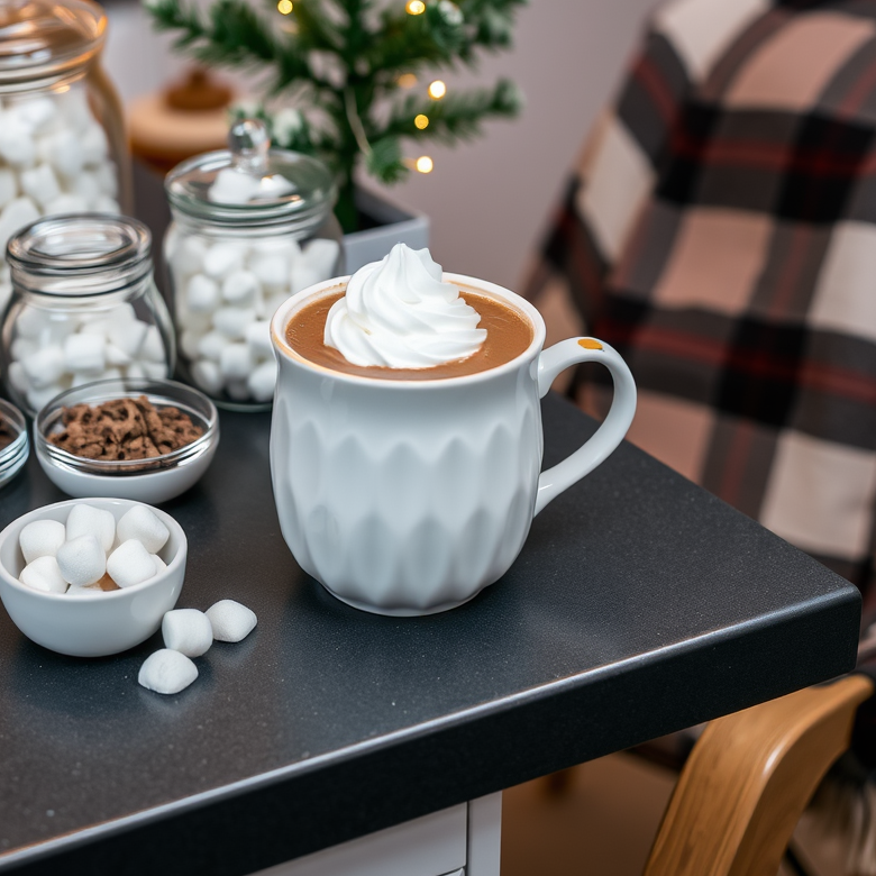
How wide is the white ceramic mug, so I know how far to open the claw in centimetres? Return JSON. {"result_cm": 12.4}
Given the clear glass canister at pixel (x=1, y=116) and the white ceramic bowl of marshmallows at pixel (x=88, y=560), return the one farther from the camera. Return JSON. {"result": "clear glass canister"}
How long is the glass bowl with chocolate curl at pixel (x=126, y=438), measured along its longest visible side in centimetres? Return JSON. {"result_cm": 7.3}
